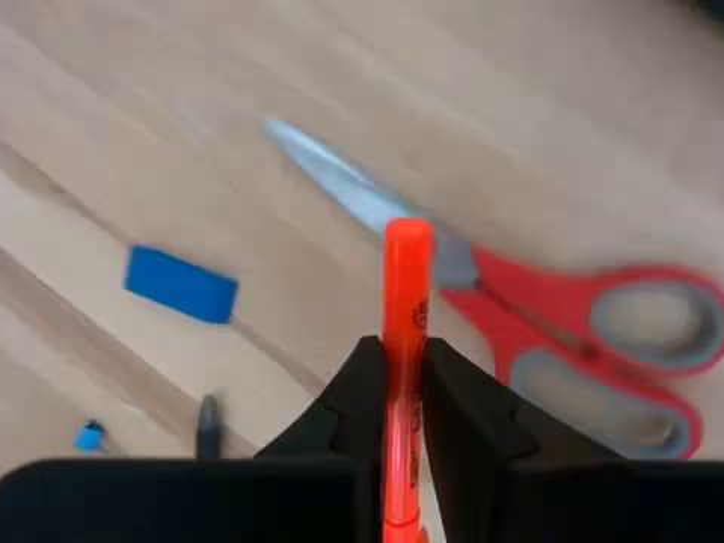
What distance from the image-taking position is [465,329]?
19.1 centimetres

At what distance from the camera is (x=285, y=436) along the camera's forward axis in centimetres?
6.3

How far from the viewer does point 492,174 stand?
180 mm

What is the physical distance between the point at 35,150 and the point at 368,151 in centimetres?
15.7

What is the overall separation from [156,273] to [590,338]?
0.178 m

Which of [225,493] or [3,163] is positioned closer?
[225,493]

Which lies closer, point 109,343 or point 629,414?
point 629,414

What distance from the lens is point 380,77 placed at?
0.182m

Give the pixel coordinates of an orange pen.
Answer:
(406, 376)

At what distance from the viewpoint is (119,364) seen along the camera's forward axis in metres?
0.231

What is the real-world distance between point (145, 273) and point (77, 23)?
0.111 metres

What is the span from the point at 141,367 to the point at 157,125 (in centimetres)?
11.2

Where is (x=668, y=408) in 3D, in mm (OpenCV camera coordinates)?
(112, 50, 179)

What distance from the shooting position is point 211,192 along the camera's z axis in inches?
8.06

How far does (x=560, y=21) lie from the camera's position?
16.7 cm

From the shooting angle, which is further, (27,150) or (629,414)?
(27,150)

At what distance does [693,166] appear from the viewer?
0.166 metres

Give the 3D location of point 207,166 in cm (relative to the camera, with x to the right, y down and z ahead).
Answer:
(-6.5, -4.4, 20.3)
